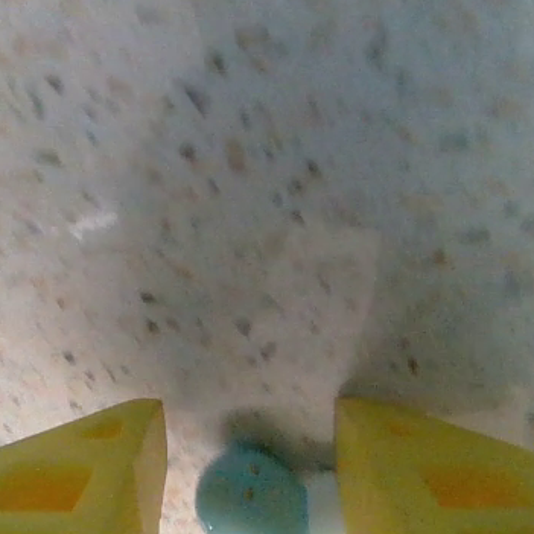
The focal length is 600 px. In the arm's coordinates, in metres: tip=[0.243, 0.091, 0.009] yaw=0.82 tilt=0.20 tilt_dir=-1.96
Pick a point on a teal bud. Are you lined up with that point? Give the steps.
Teal bud: at (248, 507)
Where the gripper would land: (254, 416)
Error right in the picture ≈ 0.001 m
Error up in the picture ≈ -0.007 m
Picture right, in the arm's axes = (cos(yaw), sin(yaw)) = (cos(0.82), sin(0.82)) = (0.682, 0.731)
Picture up, in the arm's axes = (-sin(yaw), cos(yaw)) = (-0.731, 0.682)
Move = error right × picture right + error up × picture up = 0.001 × (0.682, 0.731) + (-0.007) × (-0.731, 0.682) = (0.006, -0.004) m
Target = tip + move = (0.243, 0.091) + (0.006, -0.004) = (0.249, 0.087) m
Length of the move = √(0.006² + (-0.004)²) = 0.007 m
Lined up (within 0.02 m)? 0.007 < 0.02, so yes
